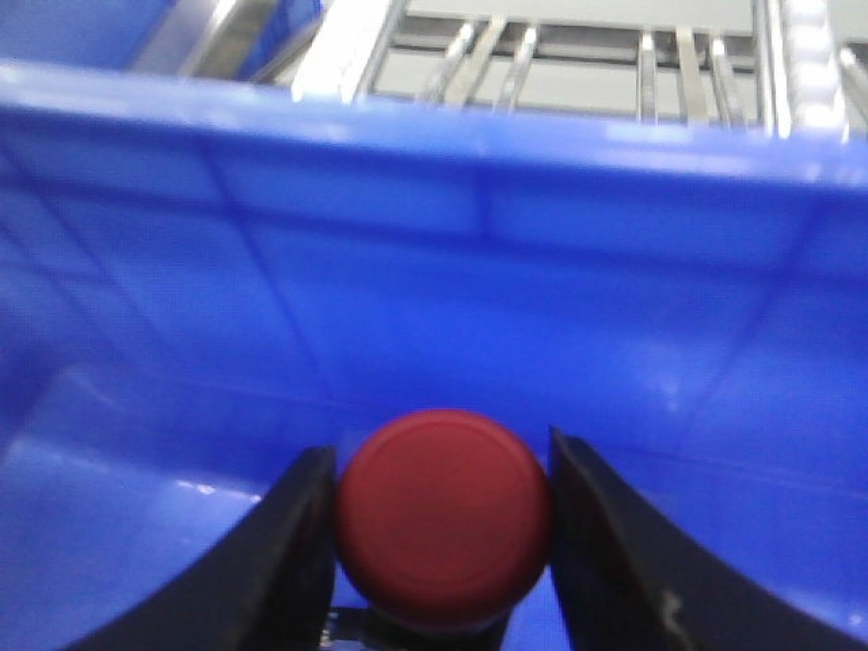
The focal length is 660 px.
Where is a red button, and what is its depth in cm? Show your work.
Pixel: (444, 513)
Edge pixels: (335, 522), (549, 522)
Span in pixels = 549 - 335 = 214 px
Actual span ≈ 3.4 cm
Depth = focal length × actual span / span in pixels = 660 × 3.4 / 214 = 10.5 cm
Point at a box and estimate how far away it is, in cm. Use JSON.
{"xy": [434, 259], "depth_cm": 16.7}
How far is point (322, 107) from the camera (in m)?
0.148
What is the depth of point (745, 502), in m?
0.238
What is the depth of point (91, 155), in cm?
16.3
